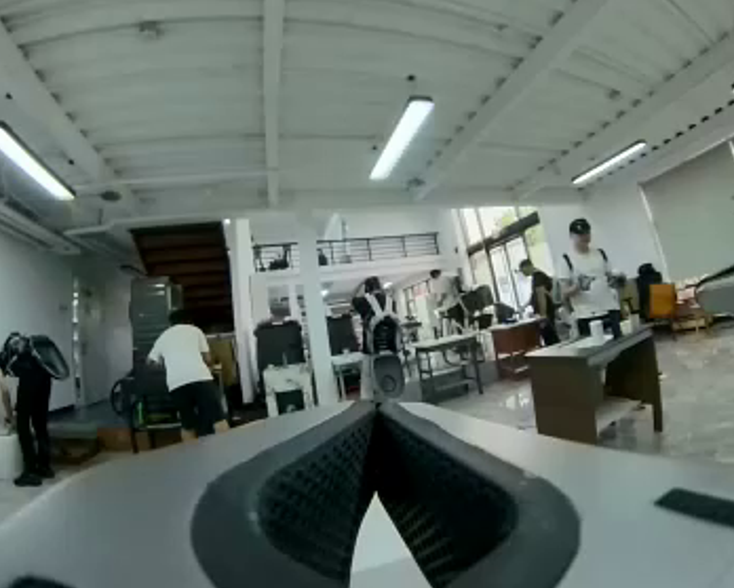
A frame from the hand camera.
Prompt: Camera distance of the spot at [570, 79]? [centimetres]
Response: Close to 212.9 cm.

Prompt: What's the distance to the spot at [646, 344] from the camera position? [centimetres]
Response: Roughly 173.7 cm from the viewpoint.

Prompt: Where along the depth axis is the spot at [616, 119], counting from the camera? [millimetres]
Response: Estimated at 2773 mm.

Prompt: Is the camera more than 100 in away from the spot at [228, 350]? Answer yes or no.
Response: yes

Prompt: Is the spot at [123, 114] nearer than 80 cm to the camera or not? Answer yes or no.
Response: no

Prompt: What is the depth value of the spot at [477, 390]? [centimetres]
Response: That's 406.8 cm.

